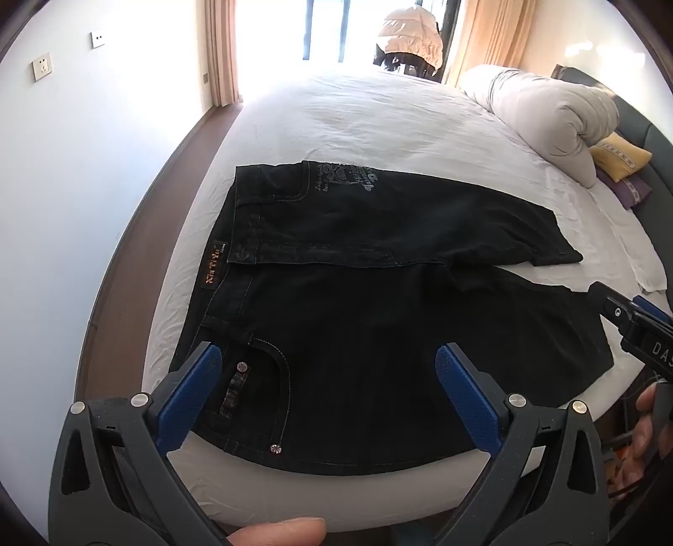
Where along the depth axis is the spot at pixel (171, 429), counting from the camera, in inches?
2.4 inches.
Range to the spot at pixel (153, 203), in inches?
52.5 inches.
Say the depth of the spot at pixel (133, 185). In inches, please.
43.3 inches.
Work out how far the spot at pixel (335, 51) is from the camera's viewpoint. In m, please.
1.734 meters.
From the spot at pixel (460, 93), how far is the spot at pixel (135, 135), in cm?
192.5 centimeters.
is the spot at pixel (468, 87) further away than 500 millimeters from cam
Yes.
